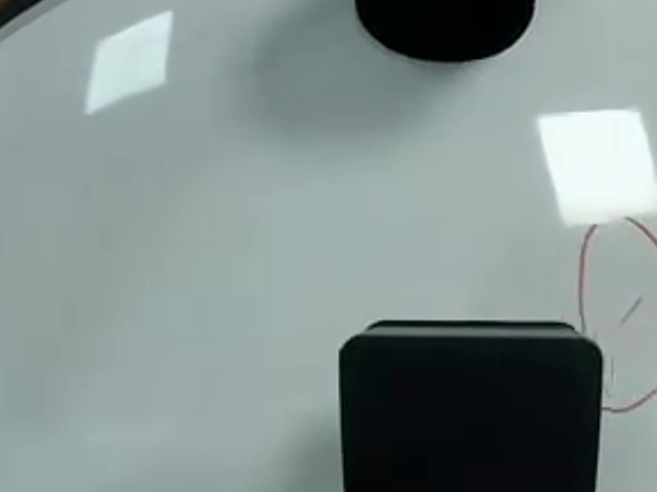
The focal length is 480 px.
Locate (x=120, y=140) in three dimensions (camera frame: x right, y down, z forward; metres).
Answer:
(-0.104, -0.054, 0.218)

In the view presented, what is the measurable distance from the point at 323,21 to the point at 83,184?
13.5 centimetres

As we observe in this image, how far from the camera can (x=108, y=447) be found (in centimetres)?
18.5

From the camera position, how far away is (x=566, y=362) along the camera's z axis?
2.87 inches

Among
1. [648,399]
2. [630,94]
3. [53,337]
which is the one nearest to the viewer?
[648,399]

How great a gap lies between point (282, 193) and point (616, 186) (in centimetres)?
13.5

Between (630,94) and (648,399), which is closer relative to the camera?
(648,399)

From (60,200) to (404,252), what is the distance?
173 millimetres

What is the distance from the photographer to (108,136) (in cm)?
22.0

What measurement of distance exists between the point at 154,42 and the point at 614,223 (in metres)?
0.238

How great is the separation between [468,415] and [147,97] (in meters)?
0.212

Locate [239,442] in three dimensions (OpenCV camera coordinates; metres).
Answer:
(-0.037, 0.073, 0.174)

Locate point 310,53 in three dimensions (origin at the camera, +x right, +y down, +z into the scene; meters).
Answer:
(-0.012, -0.087, 0.208)

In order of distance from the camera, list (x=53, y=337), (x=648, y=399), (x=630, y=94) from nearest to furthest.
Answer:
(x=648, y=399)
(x=630, y=94)
(x=53, y=337)

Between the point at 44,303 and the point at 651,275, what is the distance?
0.272 m

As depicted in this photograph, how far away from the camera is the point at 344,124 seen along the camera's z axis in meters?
0.196

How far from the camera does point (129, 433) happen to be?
18.4 cm

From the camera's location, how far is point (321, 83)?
0.203m

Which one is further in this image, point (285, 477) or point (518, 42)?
point (518, 42)

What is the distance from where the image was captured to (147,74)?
22.5cm

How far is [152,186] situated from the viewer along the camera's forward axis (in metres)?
0.207

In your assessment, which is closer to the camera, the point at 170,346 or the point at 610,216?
the point at 610,216

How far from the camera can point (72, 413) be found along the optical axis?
0.192m
